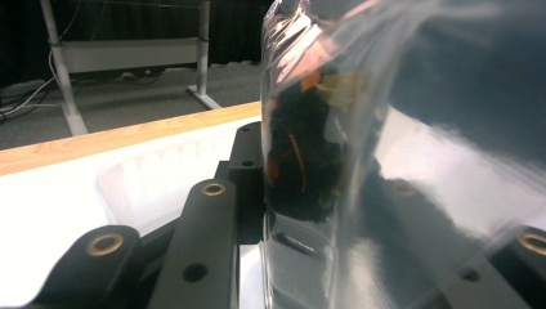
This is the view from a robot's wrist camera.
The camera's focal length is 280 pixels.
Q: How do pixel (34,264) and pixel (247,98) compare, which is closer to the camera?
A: Pixel (34,264), by the look of it.
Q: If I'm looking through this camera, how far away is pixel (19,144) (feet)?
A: 4.3ft.
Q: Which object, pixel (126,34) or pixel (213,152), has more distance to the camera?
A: pixel (126,34)
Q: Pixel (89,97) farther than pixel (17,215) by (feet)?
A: By about 5.0ft.
